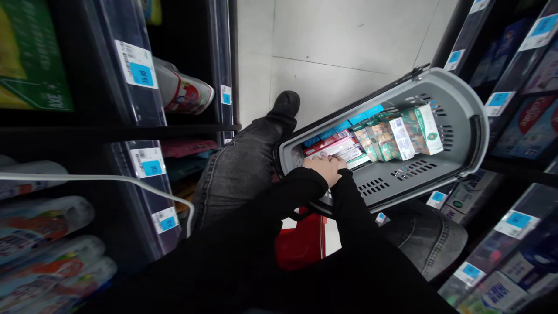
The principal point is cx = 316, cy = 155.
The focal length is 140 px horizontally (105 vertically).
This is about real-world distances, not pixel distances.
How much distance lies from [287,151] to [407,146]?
0.406 metres

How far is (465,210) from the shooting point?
1.435 ft

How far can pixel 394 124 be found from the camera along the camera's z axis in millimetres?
441

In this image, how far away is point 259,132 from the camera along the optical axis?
0.326 metres

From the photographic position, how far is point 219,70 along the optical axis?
468 millimetres

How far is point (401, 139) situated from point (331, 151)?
0.234m

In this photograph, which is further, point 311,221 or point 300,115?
point 300,115

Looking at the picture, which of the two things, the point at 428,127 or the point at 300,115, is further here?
the point at 300,115

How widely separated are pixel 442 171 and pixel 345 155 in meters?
0.305

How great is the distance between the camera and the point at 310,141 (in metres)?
0.485

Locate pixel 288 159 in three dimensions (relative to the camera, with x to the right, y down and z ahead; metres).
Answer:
(-0.069, 0.012, 0.340)

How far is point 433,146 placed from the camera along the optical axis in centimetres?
42.1

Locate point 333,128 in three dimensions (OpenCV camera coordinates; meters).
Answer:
(0.057, -0.120, 0.470)

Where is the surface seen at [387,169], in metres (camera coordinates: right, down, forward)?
(0.268, 0.068, 0.533)

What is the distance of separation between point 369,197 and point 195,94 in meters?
0.662

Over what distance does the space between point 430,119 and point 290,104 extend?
1.542 ft

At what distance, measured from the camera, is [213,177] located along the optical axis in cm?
20.3

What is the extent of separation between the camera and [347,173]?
0.425m

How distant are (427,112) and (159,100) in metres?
0.623

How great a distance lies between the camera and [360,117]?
463 millimetres
